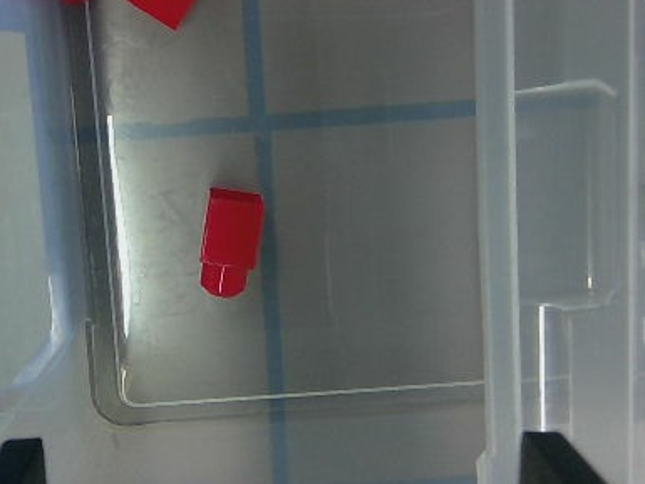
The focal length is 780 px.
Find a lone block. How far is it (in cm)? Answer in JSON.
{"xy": [230, 243], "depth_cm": 41.7}
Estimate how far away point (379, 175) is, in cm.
45.4
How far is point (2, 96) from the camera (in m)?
0.34
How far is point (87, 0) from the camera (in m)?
0.43
